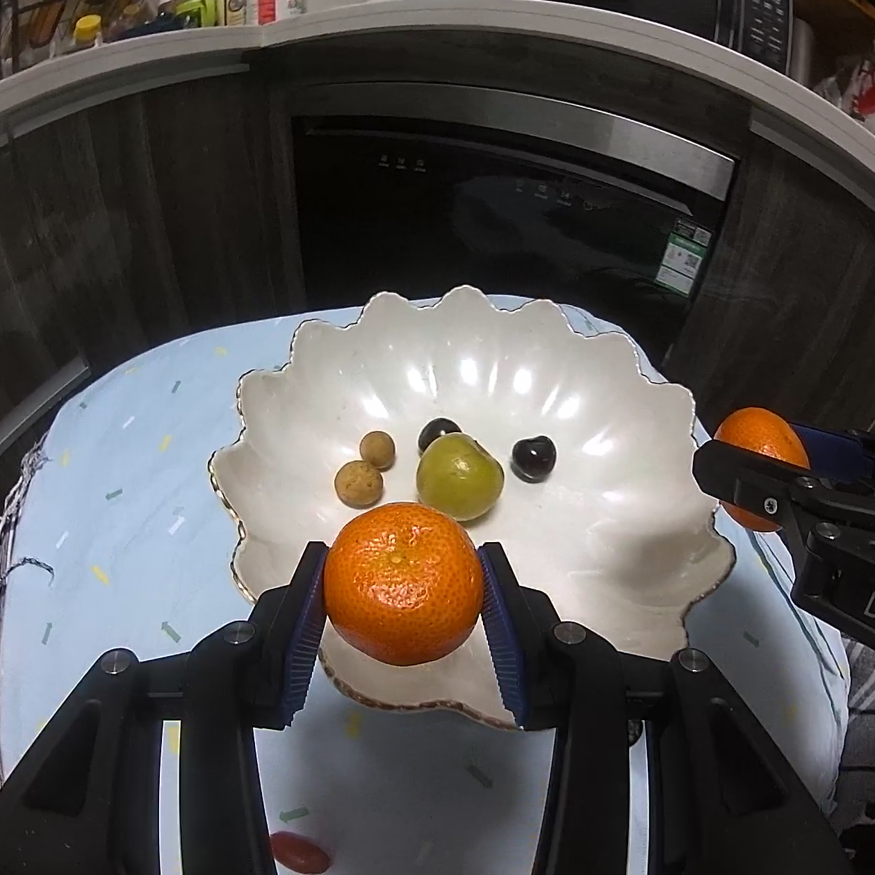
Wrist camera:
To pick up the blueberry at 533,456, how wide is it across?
2.9 centimeters
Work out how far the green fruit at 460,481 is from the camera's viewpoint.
21.9 centimeters
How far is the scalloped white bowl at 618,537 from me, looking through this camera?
23.1 centimeters
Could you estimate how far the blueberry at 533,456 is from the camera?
25.3 centimeters
